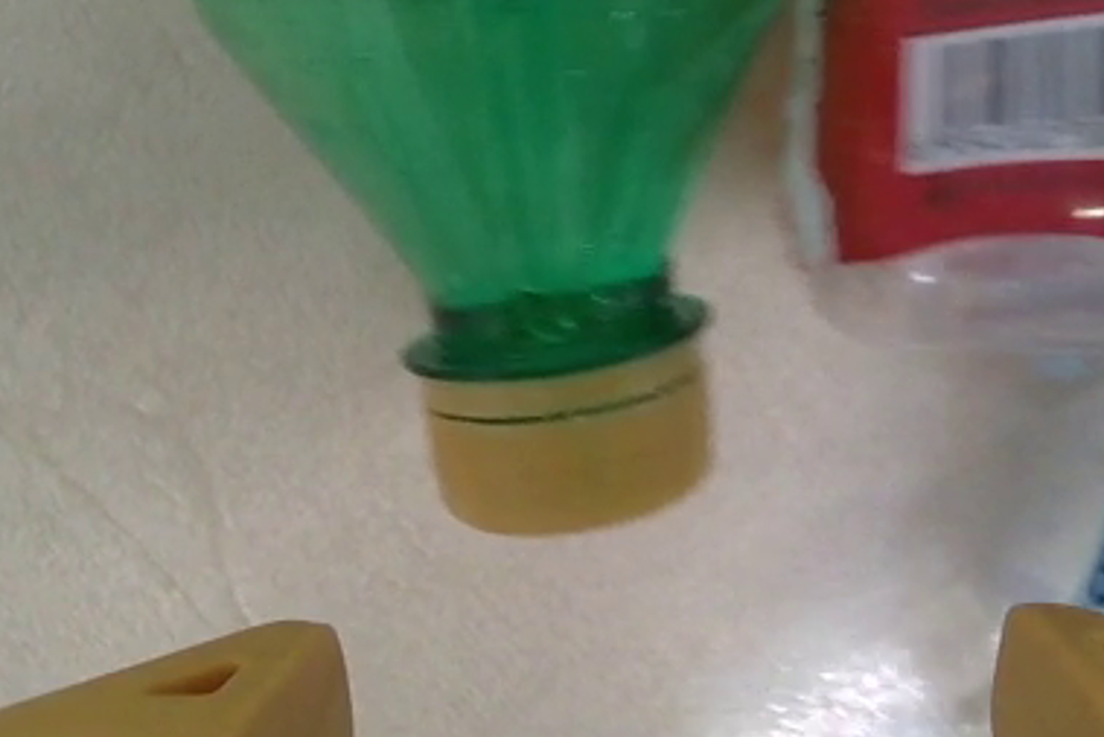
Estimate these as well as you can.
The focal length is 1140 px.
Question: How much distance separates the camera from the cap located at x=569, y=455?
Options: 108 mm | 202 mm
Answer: 108 mm

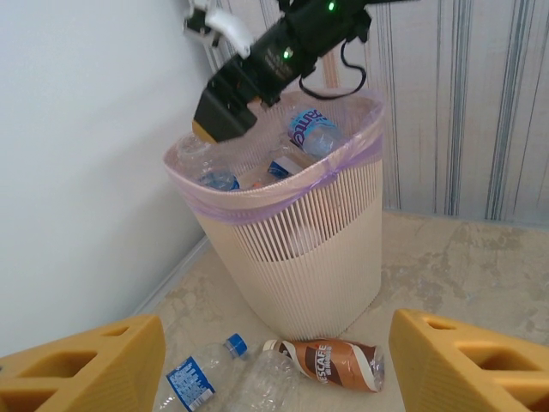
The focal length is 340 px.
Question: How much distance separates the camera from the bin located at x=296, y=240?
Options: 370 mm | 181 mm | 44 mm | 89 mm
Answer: 370 mm

